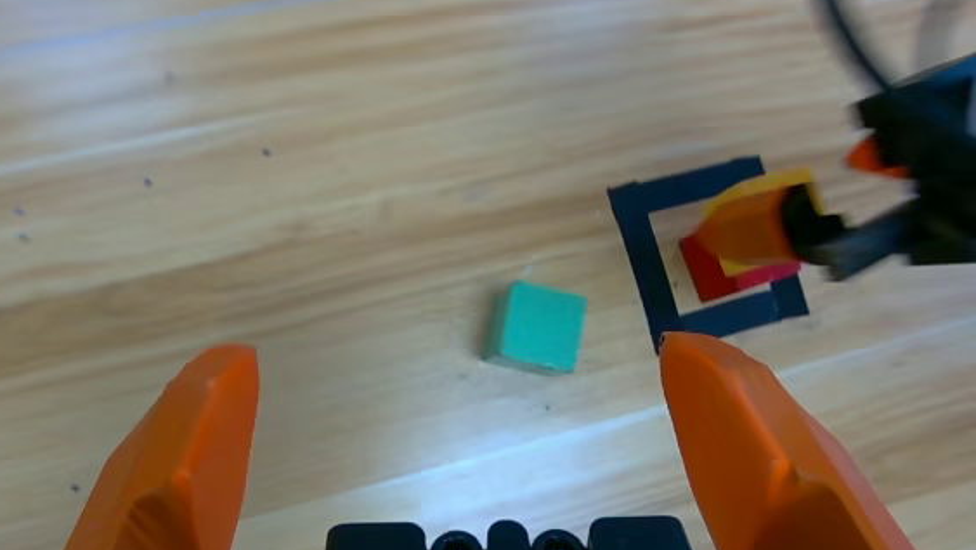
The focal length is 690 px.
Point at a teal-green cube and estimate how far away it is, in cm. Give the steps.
Location: (534, 337)
Edge pixels: (493, 319), (580, 336)
Apparent size = sqrt((580 - 493)^2 + (336 - 319)^2) = 89 px
Real size ≈ 4.5 cm
Depth = focal length * real size / apparent size = 690 * 4.5 / 89 = 34.9 cm
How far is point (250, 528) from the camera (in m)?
0.360
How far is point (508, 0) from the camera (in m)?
0.417
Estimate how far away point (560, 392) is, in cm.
38.7
